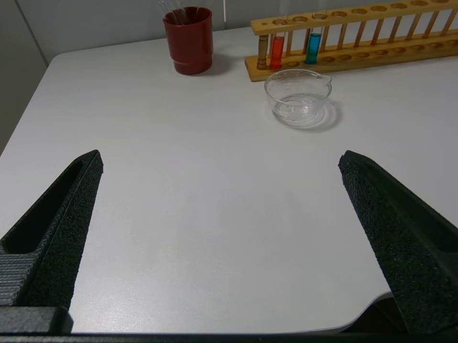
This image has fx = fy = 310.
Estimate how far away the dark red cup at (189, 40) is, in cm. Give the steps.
True size ≈ 7.3 cm
Edge pixels: (168, 41), (211, 39)
Size in pixels = √((211 − 168)² + (41 − 39)²) = 43 px
Depth = focal length × true size ÷ size in pixels = 310 × 7.3 ÷ 43 = 52.6 cm
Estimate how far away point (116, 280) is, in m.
0.295
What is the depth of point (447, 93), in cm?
43.0
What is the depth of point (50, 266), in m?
0.079
